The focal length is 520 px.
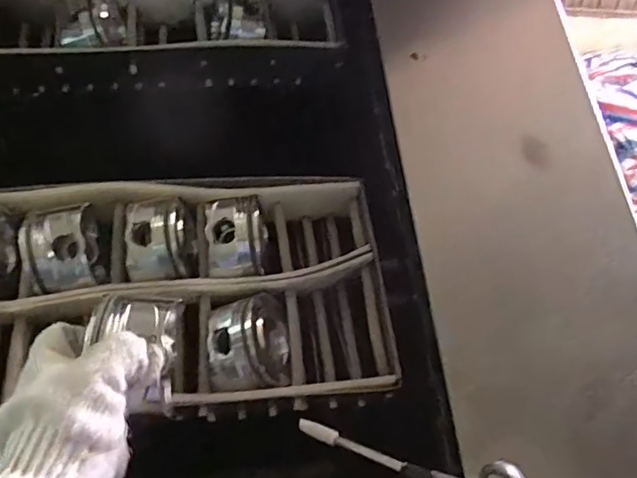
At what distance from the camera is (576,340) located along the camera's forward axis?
0.46 meters

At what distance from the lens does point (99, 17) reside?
58.6 centimetres

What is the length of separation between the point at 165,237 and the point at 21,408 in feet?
0.68

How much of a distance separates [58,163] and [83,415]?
0.47 meters

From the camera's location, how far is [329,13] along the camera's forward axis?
2.178 ft

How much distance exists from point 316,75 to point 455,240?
0.907 ft

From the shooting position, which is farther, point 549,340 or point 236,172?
point 236,172

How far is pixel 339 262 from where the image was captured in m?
0.52

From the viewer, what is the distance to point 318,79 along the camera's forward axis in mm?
654

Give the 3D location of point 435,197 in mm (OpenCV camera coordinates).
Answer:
(122, -44, 546)

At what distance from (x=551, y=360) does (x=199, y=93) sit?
497mm

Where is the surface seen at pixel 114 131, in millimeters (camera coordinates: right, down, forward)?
(-261, -138, 668)

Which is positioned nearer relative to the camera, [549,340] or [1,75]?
[549,340]

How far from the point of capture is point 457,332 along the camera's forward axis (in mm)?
551

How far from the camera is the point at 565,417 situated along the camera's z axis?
1.554 ft

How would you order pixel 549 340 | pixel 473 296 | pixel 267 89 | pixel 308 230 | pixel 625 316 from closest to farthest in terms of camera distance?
pixel 625 316
pixel 549 340
pixel 473 296
pixel 308 230
pixel 267 89

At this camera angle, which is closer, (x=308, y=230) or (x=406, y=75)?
(x=406, y=75)

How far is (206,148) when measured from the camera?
0.69 m

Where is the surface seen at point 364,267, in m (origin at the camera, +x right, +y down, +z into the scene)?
(0.046, 0.029, 0.521)

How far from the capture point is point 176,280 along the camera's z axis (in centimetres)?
48.5

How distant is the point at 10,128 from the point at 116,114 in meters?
0.12

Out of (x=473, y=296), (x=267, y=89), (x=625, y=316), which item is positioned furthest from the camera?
(x=267, y=89)

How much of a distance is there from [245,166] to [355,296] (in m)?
0.26
